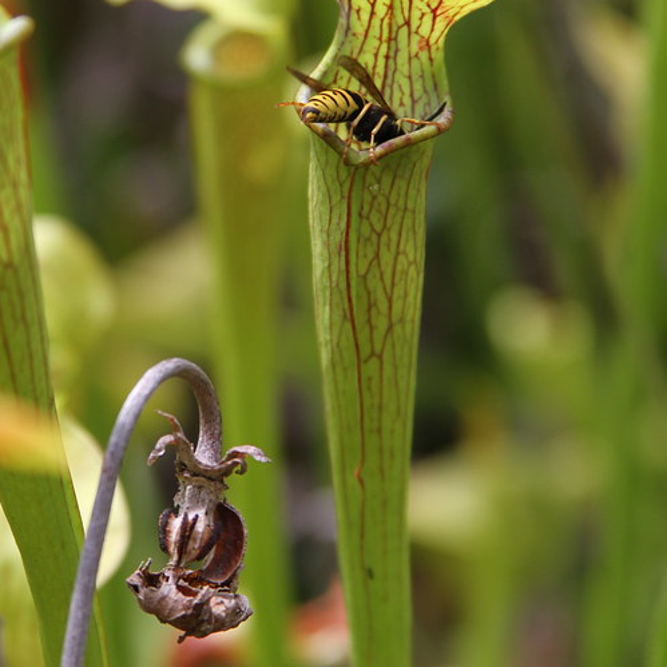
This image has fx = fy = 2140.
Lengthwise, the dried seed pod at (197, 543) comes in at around 2.6 cm.
